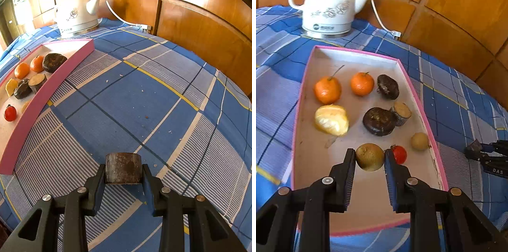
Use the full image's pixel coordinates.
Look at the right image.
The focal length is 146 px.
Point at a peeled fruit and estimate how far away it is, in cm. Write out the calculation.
Location: (331, 120)
Endpoints: (331, 104), (331, 135)
Span in pixels = 135 - 104 = 31 px
Real span ≈ 4.0 cm
Distance = focal length × real span / span in pixels = 146 × 4.0 / 31 = 18.8 cm
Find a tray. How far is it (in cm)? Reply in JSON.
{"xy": [412, 91], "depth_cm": 26.0}
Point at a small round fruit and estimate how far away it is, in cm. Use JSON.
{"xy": [420, 141], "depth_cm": 20.4}
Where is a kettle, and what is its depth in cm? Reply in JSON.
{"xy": [328, 5], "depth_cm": 27.1}
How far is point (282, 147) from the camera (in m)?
0.16
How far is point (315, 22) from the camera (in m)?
0.30
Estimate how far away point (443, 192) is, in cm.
6.8
